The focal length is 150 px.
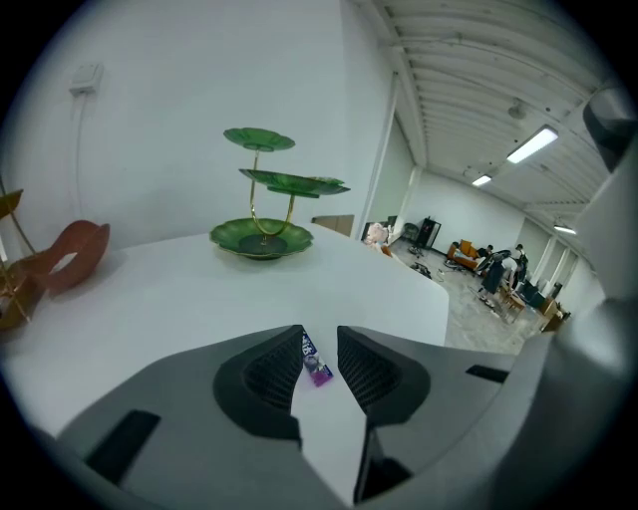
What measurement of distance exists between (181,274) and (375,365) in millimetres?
331

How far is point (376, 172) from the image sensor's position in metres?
1.41

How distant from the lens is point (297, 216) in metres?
0.86

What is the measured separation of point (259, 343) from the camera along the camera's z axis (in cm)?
7.0

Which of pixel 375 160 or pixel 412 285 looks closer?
pixel 412 285

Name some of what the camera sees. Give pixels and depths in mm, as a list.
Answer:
- small purple packet [314, 361]: 145 mm

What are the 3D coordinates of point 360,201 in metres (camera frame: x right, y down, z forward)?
(0.395, -0.518, 1.443)

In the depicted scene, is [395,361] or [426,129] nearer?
[395,361]

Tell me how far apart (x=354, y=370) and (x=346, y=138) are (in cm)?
118.7

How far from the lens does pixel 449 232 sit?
400.1cm

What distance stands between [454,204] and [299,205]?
209.66 inches

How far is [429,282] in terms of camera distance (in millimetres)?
385

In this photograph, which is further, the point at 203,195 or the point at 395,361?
the point at 203,195

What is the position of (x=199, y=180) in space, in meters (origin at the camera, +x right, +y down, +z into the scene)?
(-0.416, -0.249, 0.406)

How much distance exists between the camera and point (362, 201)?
4.842ft

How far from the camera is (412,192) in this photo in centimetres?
391.8

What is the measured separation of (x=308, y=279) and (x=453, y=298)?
318.9 centimetres

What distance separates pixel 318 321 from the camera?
21.3 cm
